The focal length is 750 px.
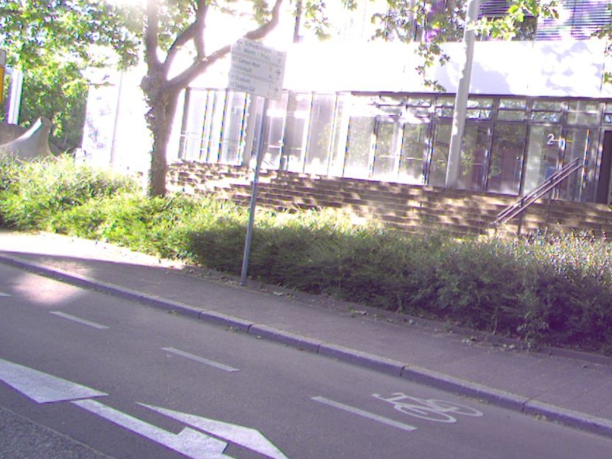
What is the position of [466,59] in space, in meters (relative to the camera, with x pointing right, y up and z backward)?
(4.34, 4.46, -19.91)

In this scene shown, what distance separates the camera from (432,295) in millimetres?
9605

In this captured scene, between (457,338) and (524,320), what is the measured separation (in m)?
0.85

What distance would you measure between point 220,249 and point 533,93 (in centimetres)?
1369

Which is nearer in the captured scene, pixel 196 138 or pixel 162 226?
pixel 162 226

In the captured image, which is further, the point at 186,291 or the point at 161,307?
the point at 186,291

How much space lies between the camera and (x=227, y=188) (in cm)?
2394

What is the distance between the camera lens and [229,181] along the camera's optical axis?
2447cm

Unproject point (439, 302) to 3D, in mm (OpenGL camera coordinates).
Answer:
(1712, -906, -9471)

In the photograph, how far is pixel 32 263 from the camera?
12.5 meters

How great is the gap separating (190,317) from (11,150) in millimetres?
11880

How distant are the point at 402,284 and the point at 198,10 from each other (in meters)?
8.90

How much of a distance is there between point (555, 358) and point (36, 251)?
9.11m

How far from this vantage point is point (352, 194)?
2093cm

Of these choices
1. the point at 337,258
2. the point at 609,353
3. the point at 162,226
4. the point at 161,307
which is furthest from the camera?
the point at 162,226

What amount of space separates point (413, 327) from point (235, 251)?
3.85 m

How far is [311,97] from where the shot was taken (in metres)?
36.0

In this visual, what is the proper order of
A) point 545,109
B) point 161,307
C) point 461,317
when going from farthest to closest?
point 545,109
point 161,307
point 461,317

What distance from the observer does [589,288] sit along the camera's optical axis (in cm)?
826

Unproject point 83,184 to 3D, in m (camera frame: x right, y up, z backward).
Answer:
(-4.41, 0.89, -16.62)

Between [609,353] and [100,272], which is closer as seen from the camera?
[609,353]

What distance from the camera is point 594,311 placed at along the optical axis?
8043 mm

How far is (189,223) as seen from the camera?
45.5 ft
